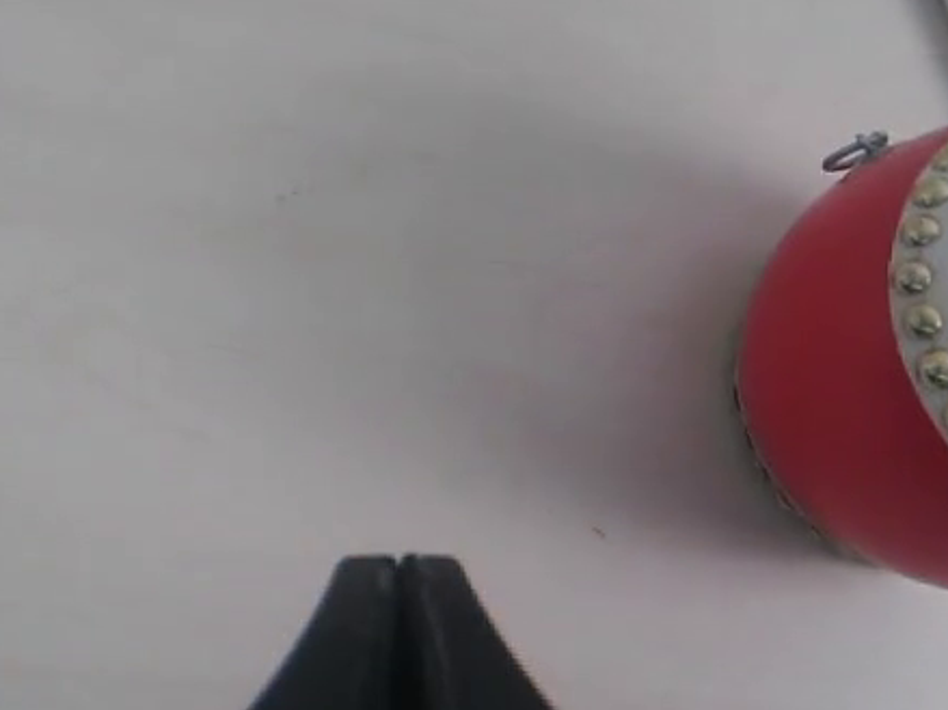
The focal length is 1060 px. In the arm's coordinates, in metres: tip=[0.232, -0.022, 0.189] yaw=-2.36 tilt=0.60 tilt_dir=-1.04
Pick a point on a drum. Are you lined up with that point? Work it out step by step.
Drum: at (916, 367)
Spot straight below the gripper: (288, 603)
Offset right in the image ≈ 0.149 m
Offset up in the image ≈ 0.059 m
Image right, in the arm's axes = (cos(yaw), sin(yaw)) = (cos(-2.36), sin(-2.36)) = (-0.710, -0.704)
Image up, in the arm's axes = (-sin(yaw), cos(yaw)) = (0.704, -0.710)
Move = offset right × image right + offset up × image up = 0.149 × (-0.710, -0.704) + 0.059 × (0.704, -0.710) = (-0.064, -0.147) m
Goal = tip + move = (0.232, -0.022) + (-0.064, -0.147) = (0.168, -0.169) m
Distance to move = √((-0.064)² + (-0.147)²) = 0.160 m
Lined up (within 0.02 m)? 0.160 ≥ 0.02, so no
